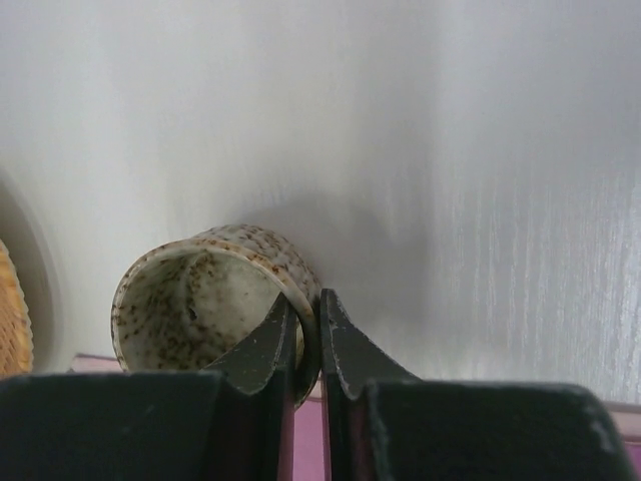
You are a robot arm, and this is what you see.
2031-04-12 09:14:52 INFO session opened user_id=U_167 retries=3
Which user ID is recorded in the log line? U_167
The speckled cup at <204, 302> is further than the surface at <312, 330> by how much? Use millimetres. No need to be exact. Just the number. 39
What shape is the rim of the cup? The rim of the cup is round.
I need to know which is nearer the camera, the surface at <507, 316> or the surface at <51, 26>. surface at <507, 316>
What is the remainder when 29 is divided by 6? The remainder is 5.
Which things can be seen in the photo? Speckled cup, dark gripper fingers, orange-tan textured object, pale surface, pink area
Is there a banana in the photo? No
